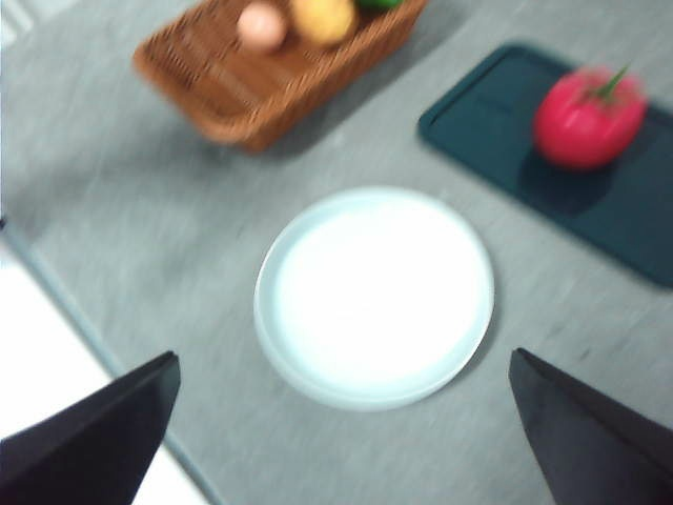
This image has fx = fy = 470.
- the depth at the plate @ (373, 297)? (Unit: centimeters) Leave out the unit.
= 38.5
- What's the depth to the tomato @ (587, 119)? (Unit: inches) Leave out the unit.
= 14.2
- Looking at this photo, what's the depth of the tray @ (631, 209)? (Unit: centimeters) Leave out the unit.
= 38.5
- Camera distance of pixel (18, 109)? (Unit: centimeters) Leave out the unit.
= 58.0
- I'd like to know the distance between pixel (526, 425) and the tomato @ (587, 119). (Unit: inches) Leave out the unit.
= 12.5
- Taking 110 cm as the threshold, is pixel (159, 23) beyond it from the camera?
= no
